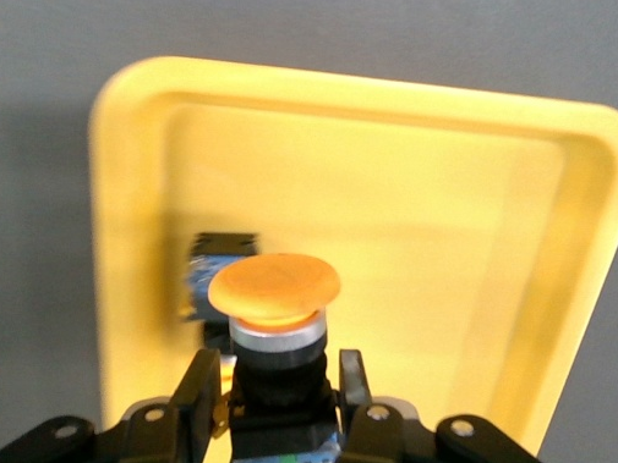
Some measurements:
Report the depth value at point (539, 321). Reply in plain English.
The camera is separated from point (539, 321) by 28.5 cm.
What distance is point (0, 203) from the camera at? Reply in plain English.
The distance from the camera to point (0, 203) is 24.5 cm.
distance camera point (99, 172)
Reply in plain English.
The distance between the lens and point (99, 172) is 21.1 cm.
Identify whichever of point (342, 110) and point (605, 285) lies farther from the camera. Reply in plain English.
Between point (342, 110) and point (605, 285), the object deeper in the scene is point (605, 285).
Does point (474, 359) lie beyond 50 cm of the camera?
no
Estimate the real-world distance between point (605, 285) and point (474, 359). Reply in plain English.
The direct distance between point (605, 285) and point (474, 359) works out to 9.3 cm.
So how far is point (539, 321) from point (0, 203)? Reply in plain English.
The segment joining point (539, 321) and point (0, 203) has a length of 31.0 cm.
In this picture, how far from the camera is point (614, 401)? Reply in plain English.
Point (614, 401) sits 33.7 cm from the camera.
